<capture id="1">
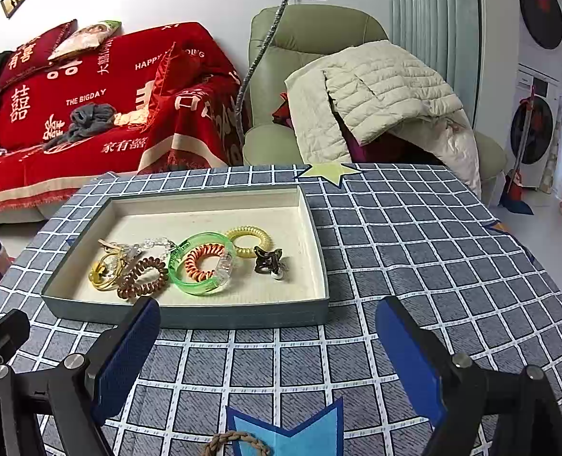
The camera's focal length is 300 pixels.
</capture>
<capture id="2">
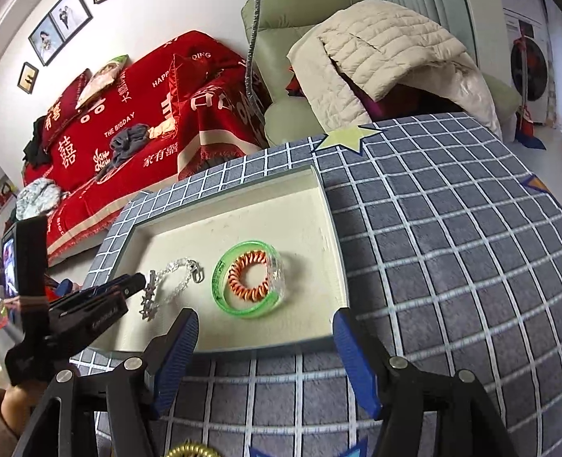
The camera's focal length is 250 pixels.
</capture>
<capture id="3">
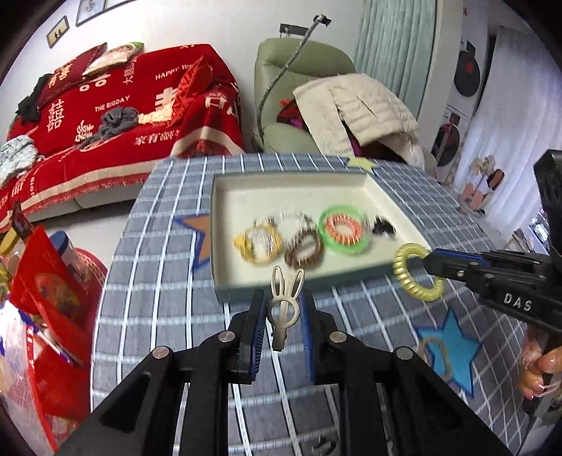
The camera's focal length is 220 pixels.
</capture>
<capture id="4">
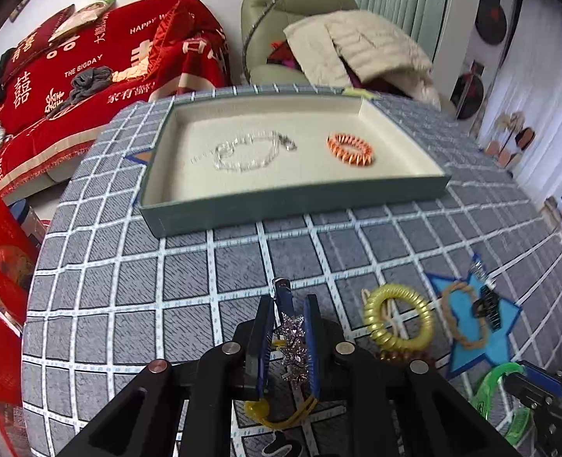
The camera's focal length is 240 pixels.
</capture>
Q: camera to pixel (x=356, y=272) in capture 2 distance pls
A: Approx. 22cm
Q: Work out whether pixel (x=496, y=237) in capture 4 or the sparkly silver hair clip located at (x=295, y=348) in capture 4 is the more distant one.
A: Pixel (x=496, y=237) in capture 4
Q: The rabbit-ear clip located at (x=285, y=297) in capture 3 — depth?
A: Approx. 12cm
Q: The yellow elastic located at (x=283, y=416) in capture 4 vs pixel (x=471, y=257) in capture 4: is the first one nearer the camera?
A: Yes
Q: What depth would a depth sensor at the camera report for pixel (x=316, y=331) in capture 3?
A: Approx. 8cm
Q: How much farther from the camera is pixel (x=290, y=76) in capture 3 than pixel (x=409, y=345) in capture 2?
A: 86cm
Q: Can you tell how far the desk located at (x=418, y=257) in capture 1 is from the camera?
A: Approx. 32cm
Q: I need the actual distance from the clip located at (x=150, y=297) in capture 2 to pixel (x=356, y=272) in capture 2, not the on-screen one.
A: Approx. 23cm
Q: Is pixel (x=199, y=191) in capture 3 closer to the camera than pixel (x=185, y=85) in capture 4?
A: Yes
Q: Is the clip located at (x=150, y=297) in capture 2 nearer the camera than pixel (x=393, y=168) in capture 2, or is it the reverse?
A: The clip located at (x=150, y=297) in capture 2
